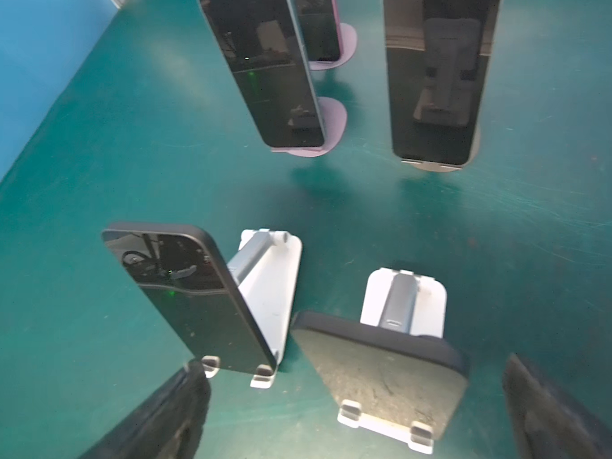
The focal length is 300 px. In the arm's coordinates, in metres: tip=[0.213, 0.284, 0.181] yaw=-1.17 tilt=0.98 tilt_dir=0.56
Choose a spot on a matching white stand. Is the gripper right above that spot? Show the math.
Matching white stand: at (275, 279)
Spot straight below the gripper: (367, 373)
Gap right in the image ~ -0.107 m
Gap up in the image ~ 0.075 m
Image right, in the arm's axes = (cos(yaw), sin(yaw)) = (cos(-1.17), sin(-1.17)) = (0.390, -0.921)
Image up, in the arm's axes = (-sin(yaw), cos(yaw)) = (0.921, 0.390)
Move = gap right * image right + gap up * image up = -0.107 * (0.390, -0.921) + 0.075 * (0.921, 0.390) = (0.027, 0.128) m
Goal = tip + move = (0.213, 0.284) + (0.027, 0.128) = (0.240, 0.412) m
Length of the move = sqrt(0.027**2 + 0.128**2) = 0.131 m
Lined up (within 0.02 m)? 0.131 >= 0.02, so no
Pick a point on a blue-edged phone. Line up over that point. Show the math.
Blue-edged phone: at (261, 61)
Spot straight below the gripper: (367, 373)
Gap right in the image ~ -0.085 m
Gap up in the image ~ 0.215 m
Image right, in the arm's axes = (cos(yaw), sin(yaw)) = (cos(-1.17), sin(-1.17)) = (0.390, -0.921)
Image up, in the arm's axes = (-sin(yaw), cos(yaw)) = (0.921, 0.390)
Move = gap right * image right + gap up * image up = -0.085 * (0.390, -0.921) + 0.215 * (0.921, 0.390) = (0.165, 0.162) m
Goal = tip + move = (0.213, 0.284) + (0.165, 0.162) = (0.378, 0.446) m
Length of the move = sqrt(0.165**2 + 0.162**2) = 0.231 m
Already lined up (within 0.02 m)? 0.231 >= 0.02, so no
